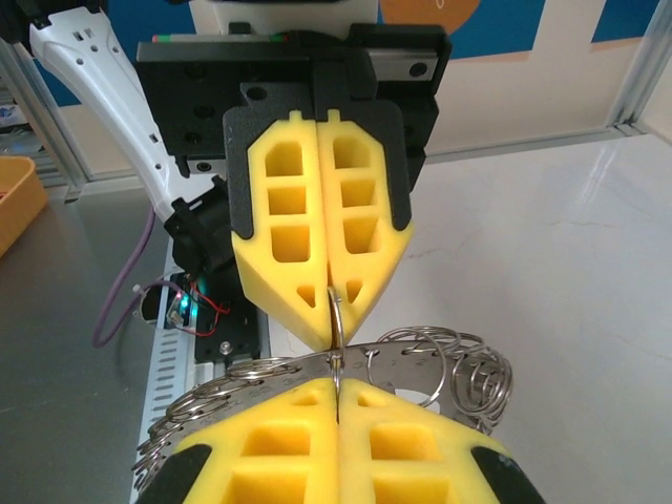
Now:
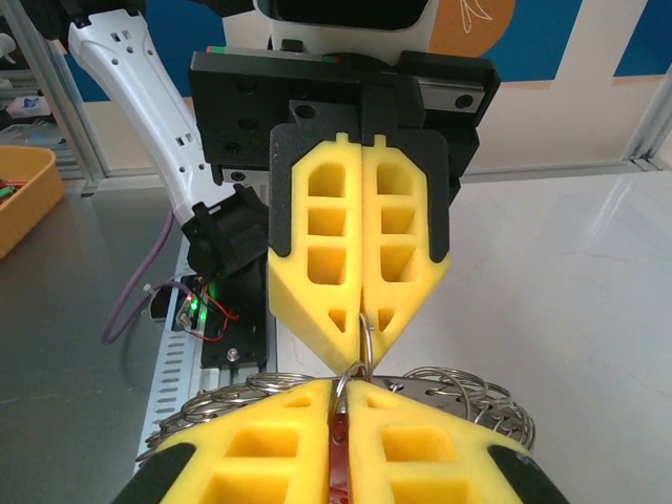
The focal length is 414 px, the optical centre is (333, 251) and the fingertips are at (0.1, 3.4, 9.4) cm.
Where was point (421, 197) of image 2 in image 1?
[380, 168]
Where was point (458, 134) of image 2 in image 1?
[417, 104]
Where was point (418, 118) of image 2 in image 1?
[370, 89]
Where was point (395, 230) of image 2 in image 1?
[356, 202]
